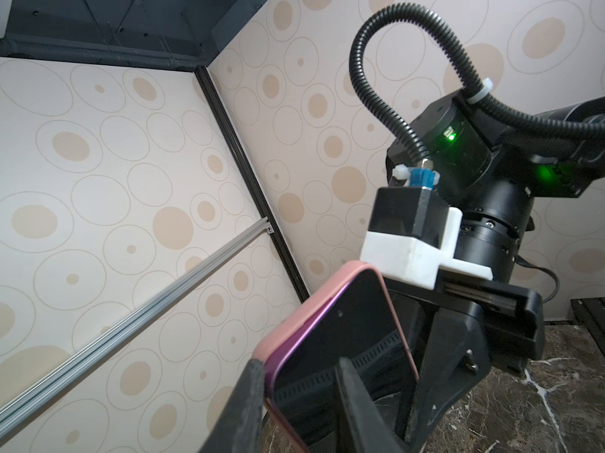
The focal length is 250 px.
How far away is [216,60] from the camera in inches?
31.95

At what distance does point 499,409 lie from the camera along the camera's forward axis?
0.479 meters

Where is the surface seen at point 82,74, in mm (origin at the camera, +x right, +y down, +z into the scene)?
(-492, -316, 557)

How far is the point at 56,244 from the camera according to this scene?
461 mm

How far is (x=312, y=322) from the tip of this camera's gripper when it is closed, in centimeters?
1.9

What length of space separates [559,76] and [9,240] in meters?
1.016

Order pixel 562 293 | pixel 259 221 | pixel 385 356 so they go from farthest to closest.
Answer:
1. pixel 259 221
2. pixel 562 293
3. pixel 385 356

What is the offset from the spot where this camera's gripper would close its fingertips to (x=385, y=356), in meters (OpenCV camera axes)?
(0.046, 0.013, 0.040)

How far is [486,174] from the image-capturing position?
194 mm

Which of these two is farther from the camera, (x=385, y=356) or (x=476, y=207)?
(x=476, y=207)

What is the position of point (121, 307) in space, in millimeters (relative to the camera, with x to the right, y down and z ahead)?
(-377, 158, 522)

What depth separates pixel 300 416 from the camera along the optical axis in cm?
10.3

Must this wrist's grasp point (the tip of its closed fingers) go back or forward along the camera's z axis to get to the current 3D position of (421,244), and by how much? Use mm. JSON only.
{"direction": "forward", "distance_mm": 30}

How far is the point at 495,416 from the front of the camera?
47.3cm

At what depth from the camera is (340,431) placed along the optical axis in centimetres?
8.0

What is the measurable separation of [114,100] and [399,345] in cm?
76.5

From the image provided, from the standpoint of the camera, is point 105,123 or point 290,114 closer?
point 105,123

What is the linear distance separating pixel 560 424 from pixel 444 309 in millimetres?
493

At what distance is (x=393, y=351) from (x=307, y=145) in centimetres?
69.2

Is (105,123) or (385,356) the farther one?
(105,123)

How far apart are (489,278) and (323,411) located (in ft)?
0.441

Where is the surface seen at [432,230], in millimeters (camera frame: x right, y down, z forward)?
(65, 2, 129)

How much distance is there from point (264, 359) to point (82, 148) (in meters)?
0.654

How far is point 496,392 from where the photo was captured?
19.94 inches

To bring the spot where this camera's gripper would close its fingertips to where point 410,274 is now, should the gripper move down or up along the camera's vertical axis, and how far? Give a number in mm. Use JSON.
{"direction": "up", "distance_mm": 30}

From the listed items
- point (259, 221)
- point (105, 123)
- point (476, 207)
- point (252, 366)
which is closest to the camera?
point (252, 366)

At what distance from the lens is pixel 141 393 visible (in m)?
0.518
